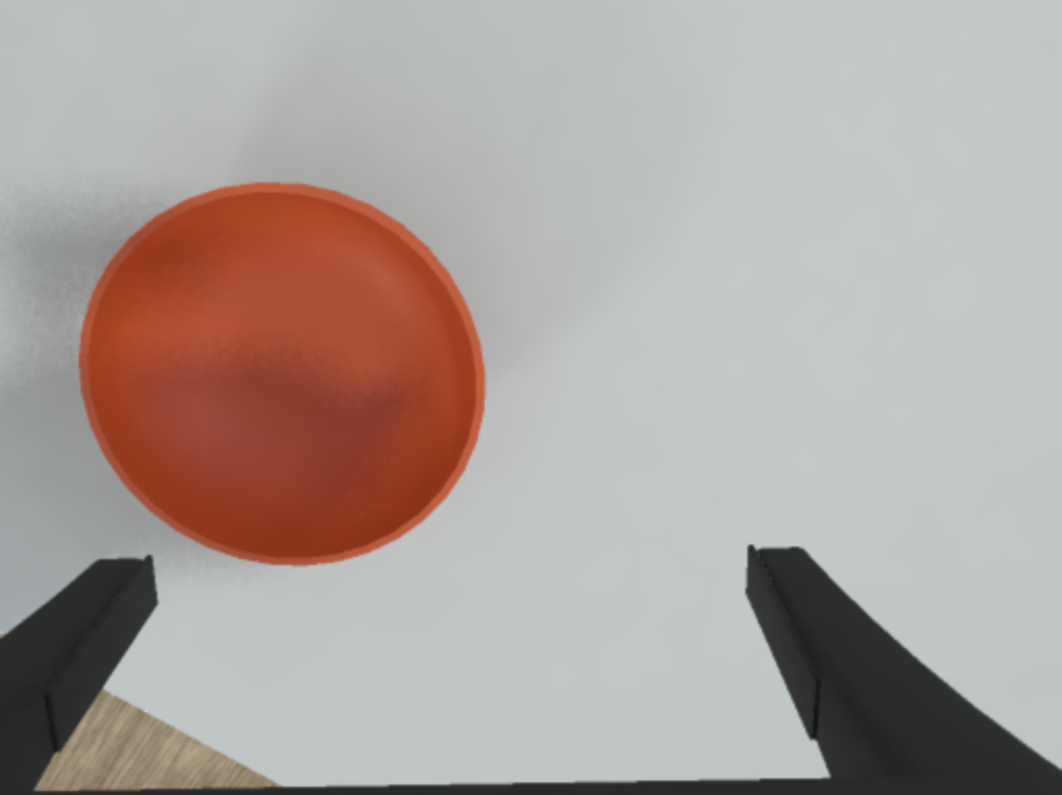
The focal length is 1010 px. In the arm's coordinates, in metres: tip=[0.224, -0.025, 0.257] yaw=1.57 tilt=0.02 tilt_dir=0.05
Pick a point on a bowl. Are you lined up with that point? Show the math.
Bowl: pixel (282, 373)
Spot straight below the gripper: (488, 244)
Error right in the picture ≈ -0.077 m
Error up in the picture ≈ -0.046 m
Picture right, in the arm's axes = (cos(yaw), sin(yaw)) = (cos(1.57), sin(1.57)) = (0.001, 1.000)
Picture up, in the arm's axes = (-sin(yaw), cos(yaw)) = (-1.000, 0.001)
Move = error right × picture right + error up × picture up = -0.077 × (0.001, 1.000) + (-0.046) × (-1.000, 0.001) = (0.046, -0.077) m
Target = tip + move = (0.224, -0.025) + (0.046, -0.077) = (0.270, -0.102) m
Length of the move = √(0.046² + (-0.077)²) = 0.090 m
Lined up (within 0.02 m)? 0.090 ≥ 0.02, so no
